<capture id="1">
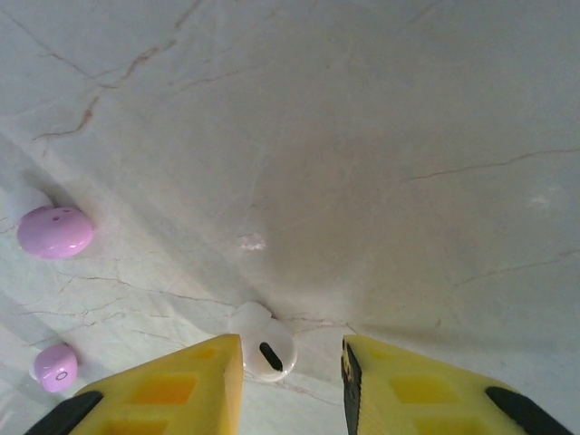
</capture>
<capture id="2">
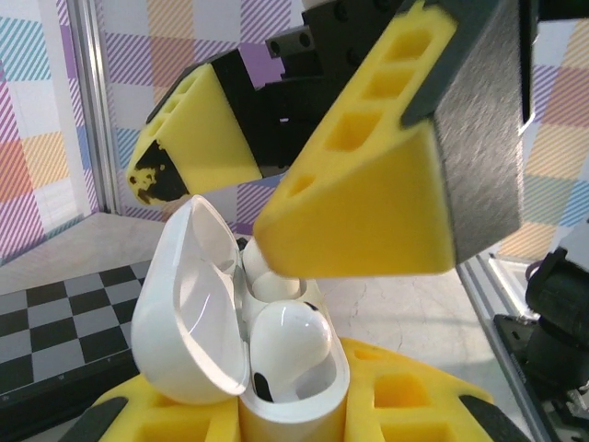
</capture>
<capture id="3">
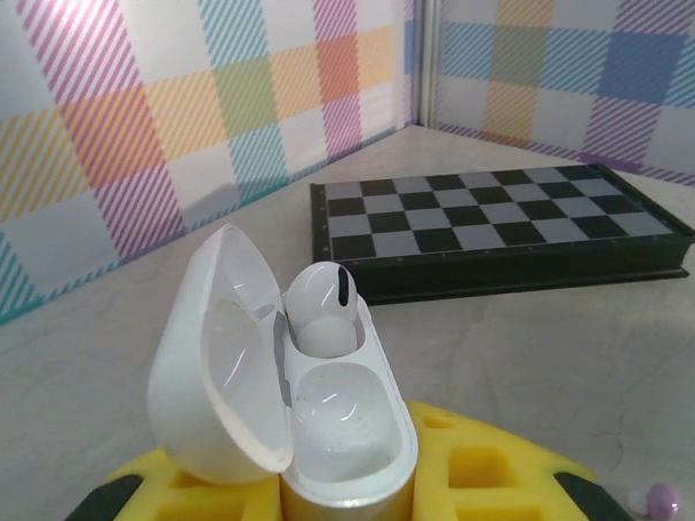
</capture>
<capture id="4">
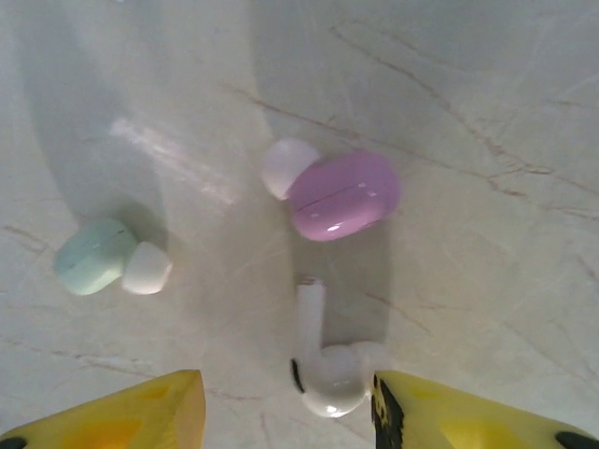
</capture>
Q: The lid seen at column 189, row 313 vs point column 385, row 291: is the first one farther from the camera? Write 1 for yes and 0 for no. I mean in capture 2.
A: 0
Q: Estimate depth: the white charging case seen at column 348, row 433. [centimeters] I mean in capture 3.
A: The estimated depth of the white charging case seen at column 348, row 433 from the camera is 7.2 cm.
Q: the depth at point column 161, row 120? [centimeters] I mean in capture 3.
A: From the lens, point column 161, row 120 is about 50.1 cm away.
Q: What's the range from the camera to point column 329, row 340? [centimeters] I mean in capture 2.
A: The depth of point column 329, row 340 is 6.4 cm.
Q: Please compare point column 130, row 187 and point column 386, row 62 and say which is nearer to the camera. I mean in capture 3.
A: Out of point column 130, row 187 and point column 386, row 62, closest to the camera is point column 130, row 187.
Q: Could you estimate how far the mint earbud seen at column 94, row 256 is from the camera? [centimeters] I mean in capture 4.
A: In camera coordinates, the mint earbud seen at column 94, row 256 has a depth of 9.4 cm.
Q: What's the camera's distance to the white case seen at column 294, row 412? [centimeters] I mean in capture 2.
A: The z-distance from the camera to the white case seen at column 294, row 412 is 5.7 cm.
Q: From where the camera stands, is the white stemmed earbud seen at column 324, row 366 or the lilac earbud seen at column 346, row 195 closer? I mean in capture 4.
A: Of the white stemmed earbud seen at column 324, row 366 and the lilac earbud seen at column 346, row 195, nearest the camera position is the lilac earbud.
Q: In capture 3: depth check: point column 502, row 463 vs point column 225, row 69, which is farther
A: Seen from the camera, of point column 502, row 463 and point column 225, row 69 the further one is point column 225, row 69.
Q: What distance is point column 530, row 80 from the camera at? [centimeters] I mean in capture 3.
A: The camera is separated from point column 530, row 80 by 72.5 cm.
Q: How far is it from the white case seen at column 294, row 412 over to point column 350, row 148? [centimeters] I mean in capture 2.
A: Point column 350, row 148 lies at a distance from the white case seen at column 294, row 412 of about 5.0 cm.
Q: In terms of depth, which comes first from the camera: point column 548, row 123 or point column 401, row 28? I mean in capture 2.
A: Comparing point column 548, row 123 and point column 401, row 28, the smaller distance from the camera belongs to point column 401, row 28.
